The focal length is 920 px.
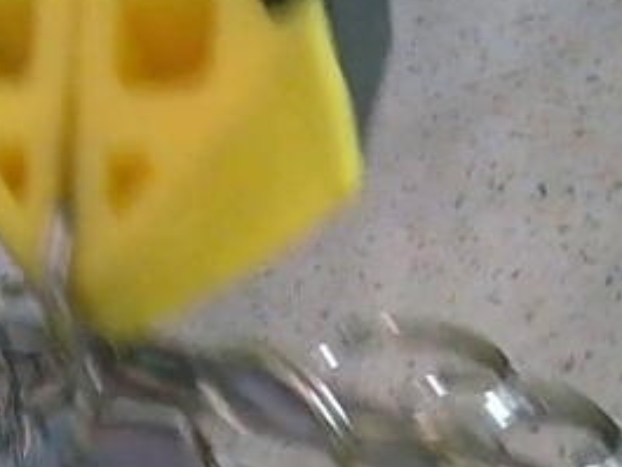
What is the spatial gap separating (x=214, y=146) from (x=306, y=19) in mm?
14

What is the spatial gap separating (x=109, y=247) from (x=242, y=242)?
0.72 inches

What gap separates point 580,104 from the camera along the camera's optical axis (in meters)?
0.361

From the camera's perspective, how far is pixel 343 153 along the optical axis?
10.5 cm

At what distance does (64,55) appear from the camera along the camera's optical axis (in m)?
0.092

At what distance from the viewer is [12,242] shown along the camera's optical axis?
0.091 metres

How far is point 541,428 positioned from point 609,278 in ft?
0.190

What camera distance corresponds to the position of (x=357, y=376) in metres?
0.336

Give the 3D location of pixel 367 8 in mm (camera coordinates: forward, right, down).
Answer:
(109, 6, -26)

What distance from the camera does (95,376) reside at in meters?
0.099

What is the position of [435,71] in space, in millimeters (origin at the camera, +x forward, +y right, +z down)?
(393, 49, -65)

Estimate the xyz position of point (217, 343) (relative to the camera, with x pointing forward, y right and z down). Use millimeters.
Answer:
(366, -38, 44)

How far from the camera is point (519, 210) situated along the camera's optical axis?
0.348 metres

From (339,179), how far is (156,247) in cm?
2.6

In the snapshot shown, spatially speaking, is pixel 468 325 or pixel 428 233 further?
pixel 428 233

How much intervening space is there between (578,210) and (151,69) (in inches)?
10.41

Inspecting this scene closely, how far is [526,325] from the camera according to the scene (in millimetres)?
326

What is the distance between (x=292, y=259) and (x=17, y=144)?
28.2 centimetres

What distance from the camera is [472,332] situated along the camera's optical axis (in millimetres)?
323
